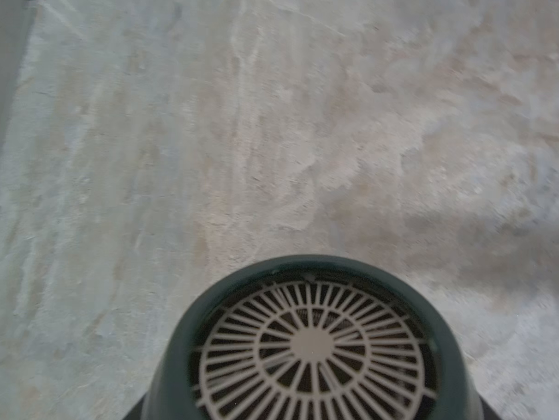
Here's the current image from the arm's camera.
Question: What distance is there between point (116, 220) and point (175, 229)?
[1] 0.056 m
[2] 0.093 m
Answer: 1

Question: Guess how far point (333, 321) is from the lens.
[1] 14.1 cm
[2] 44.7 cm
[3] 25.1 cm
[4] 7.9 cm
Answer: 4

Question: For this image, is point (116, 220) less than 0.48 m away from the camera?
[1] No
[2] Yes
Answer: 2

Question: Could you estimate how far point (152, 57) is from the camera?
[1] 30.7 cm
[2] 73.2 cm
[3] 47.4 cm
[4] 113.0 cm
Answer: 1

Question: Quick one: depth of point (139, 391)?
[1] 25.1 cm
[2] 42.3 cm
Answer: 1

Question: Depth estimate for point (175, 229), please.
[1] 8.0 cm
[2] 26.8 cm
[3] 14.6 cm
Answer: 2

